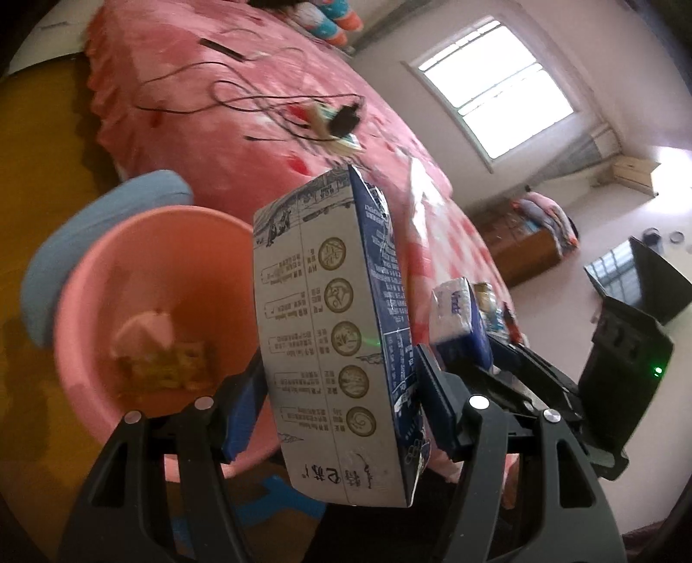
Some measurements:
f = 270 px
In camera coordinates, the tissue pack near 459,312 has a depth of 12.9 centimetres.
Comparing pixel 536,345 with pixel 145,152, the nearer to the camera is pixel 145,152.
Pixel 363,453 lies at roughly 7.7 centimetres from the camera.
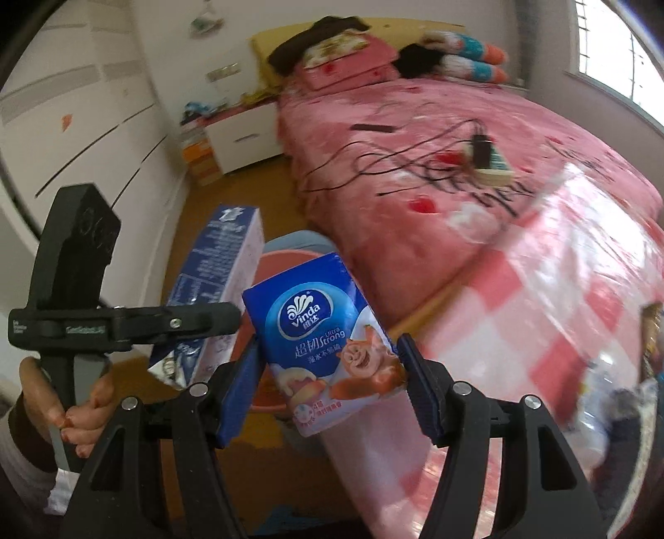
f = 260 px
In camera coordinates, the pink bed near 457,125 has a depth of 69.0 centimetres.
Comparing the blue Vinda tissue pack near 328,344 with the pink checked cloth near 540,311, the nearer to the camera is the blue Vinda tissue pack.
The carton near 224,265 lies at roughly 15.0 centimetres from the camera.
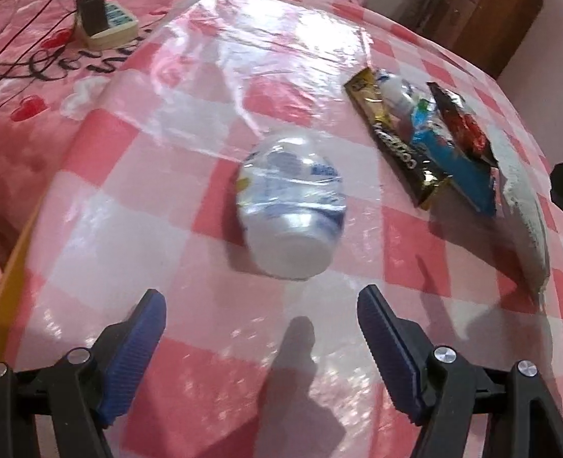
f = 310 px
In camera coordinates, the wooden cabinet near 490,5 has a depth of 93.6 centimetres.
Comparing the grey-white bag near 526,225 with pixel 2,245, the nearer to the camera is the grey-white bag near 526,225.
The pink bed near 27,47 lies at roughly 35.8 centimetres from the camera.
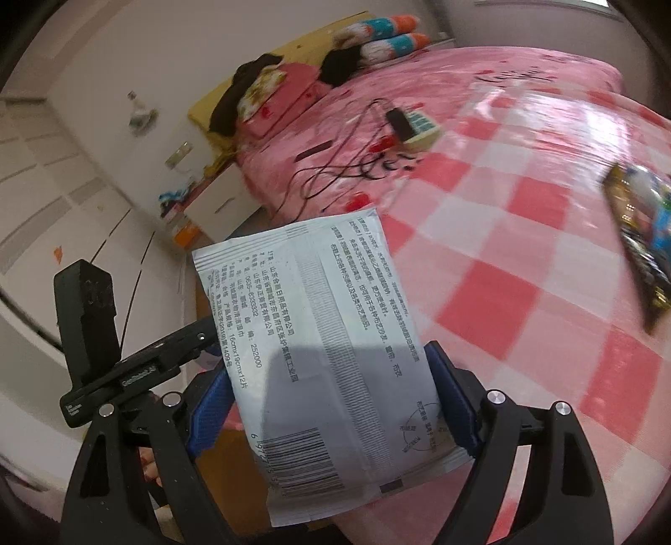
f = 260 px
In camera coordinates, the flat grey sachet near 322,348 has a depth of 9.3 centimetres.
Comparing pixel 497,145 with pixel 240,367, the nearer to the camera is pixel 240,367.
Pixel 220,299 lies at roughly 10.2 centimetres from the camera.
